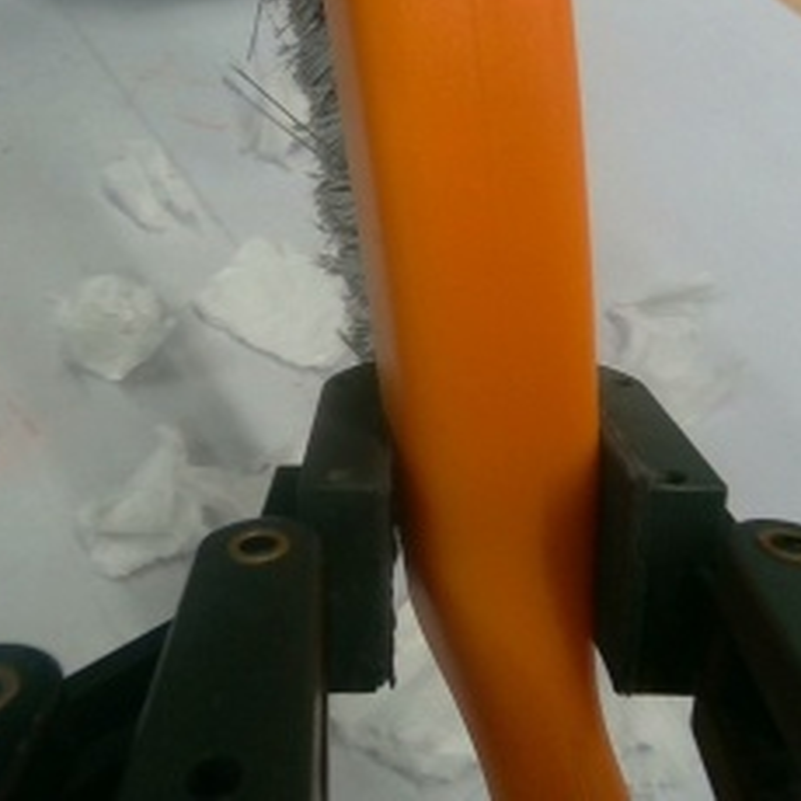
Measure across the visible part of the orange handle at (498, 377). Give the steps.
Physical size ≈ 2.3 cm
Edges: (385, 394), (595, 364)
Size in pixels = √((595 − 385)² + (394 − 364)²) = 212 px
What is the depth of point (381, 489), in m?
0.076
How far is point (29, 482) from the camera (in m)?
0.217
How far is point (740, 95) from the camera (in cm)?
33.0
